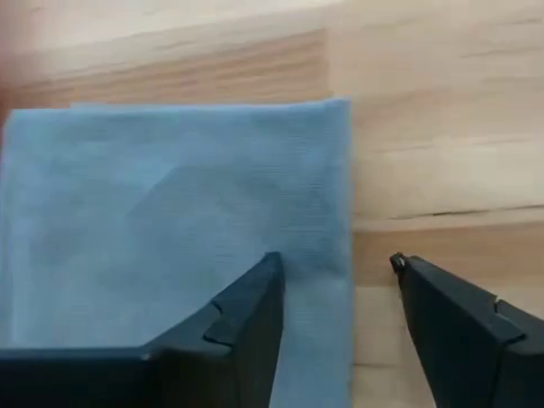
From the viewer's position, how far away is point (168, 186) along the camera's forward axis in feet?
0.40

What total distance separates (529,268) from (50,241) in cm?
15.3

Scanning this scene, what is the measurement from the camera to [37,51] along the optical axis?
149 mm

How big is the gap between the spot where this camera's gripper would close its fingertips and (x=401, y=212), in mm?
25

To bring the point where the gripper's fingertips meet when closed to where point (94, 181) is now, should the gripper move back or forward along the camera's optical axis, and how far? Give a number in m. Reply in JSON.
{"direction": "forward", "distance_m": 0.021}

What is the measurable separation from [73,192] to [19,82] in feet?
0.18

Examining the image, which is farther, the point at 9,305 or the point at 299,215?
the point at 9,305

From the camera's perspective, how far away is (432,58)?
4.30 inches

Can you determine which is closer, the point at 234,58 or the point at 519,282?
the point at 519,282

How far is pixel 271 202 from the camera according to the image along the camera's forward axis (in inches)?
4.38

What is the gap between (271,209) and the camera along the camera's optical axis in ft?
0.36

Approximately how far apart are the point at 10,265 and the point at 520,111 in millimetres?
171

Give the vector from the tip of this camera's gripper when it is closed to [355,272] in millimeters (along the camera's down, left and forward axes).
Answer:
(3, -5, 10)

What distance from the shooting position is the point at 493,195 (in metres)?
0.10

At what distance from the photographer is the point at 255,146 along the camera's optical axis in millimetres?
112

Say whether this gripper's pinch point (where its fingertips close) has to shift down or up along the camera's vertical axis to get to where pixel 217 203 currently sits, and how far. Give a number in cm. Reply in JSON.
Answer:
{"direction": "up", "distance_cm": 1.9}

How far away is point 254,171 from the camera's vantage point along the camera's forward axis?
11.2 centimetres

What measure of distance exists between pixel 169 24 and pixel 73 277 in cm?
9.4

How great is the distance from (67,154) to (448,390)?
0.13m

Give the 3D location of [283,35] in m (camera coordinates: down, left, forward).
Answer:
(-0.056, -0.004, 0.123)

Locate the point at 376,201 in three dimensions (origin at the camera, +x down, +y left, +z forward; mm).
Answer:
(-1, -34, 115)

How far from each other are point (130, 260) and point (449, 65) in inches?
4.66

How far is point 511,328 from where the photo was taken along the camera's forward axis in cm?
5.8

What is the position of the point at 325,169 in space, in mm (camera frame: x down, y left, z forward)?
(-10, -16, 106)
